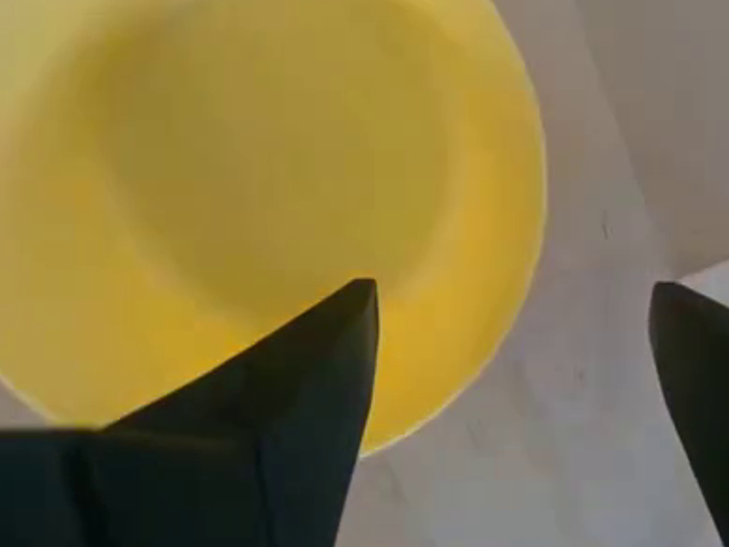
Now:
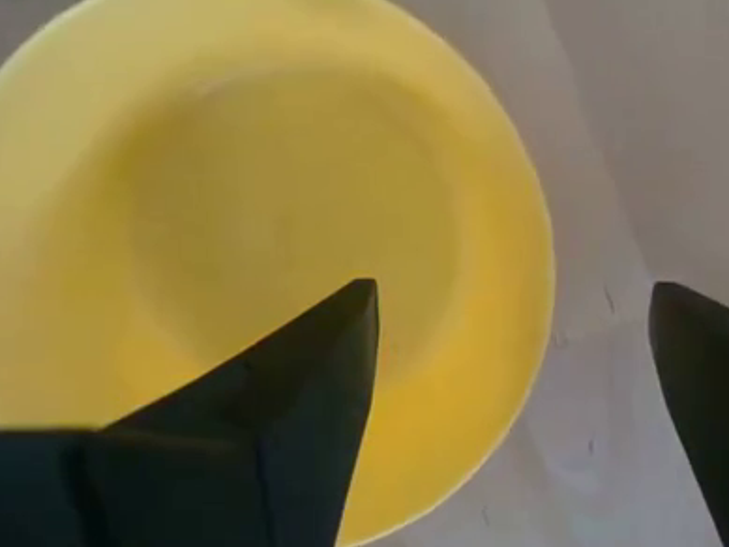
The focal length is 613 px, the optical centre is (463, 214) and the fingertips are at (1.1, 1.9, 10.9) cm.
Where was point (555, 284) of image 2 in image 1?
[548, 211]
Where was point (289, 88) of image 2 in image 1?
[271, 1]
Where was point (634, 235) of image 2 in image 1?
[631, 163]
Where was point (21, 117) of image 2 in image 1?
out of view
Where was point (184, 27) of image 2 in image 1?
out of view
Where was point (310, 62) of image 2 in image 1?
out of view
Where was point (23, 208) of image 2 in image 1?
out of view
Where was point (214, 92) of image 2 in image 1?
[192, 5]
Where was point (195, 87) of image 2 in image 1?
out of view
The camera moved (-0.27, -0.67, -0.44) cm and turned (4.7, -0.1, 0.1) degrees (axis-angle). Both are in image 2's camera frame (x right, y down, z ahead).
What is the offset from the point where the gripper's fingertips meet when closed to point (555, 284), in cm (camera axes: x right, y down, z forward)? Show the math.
Match in image 1: (548, 211)
Lens distortion: small
With the camera's turn undone = (548, 211) rotated by (-4.7, 0.1, -0.1) degrees = (549, 261)
Disparity in y = 261 - 284 = -23 px
Pixels from centre = 261 - 214 = 47 px
Depth = (focal length · move down - pixels from centre · move ahead) / disparity = (613 · (-0.67) - 47 · (-0.44)) / (-23) = (-410.71 - (-20.68)) / (-23) = -390.03 / (-23) = 17.0 cm
Right of the camera = (x - centre x) · depth / focal length = (555 - 463) · 17.0 / 613 = 2.6 cm
Down from the camera = (y - centre y) · depth / focal length = (284 - 214) · 17.0 / 613 = 1.9 cm
Offset = (right, down, depth) - fingertips = (2.6, 1.9, 17.0) - (1.1, 1.9, 10.9) = (1.5, 0.0, 6.1) cm
Between the fingers? no
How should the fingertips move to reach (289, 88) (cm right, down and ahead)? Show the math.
Match in image 1: (271, 1)
Lens distortion: small
With the camera's turn undone = (271, 1) rotated by (-4.7, 0.1, -0.1) degrees = (277, 56)
Disparity in y = 56 - 88 = -32 px
Pixels from centre = 56 - 214 = -158 px
Depth = (focal length · move down - pixels from centre · move ahead) / disparity = (613 · (-0.67) - (-158) · (-0.44)) / (-32) = (-410.71 - 69.52) / (-32) = -480.23 / (-32) = 15.0 cm
Right of the camera = (x - centre x) · depth / focal length = (289 - 463) · 15.0 / 613 = -4.3 cm
Down from the camera = (y - centre y) · depth / focal length = (88 - 214) · 15.0 / 613 = -3.1 cm
Offset = (right, down, depth) - fingertips = (-4.3, -3.1, 15.0) - (1.1, 1.9, 10.9) = (-5.4, -5.0, 4.1) cm
Between the fingers? no
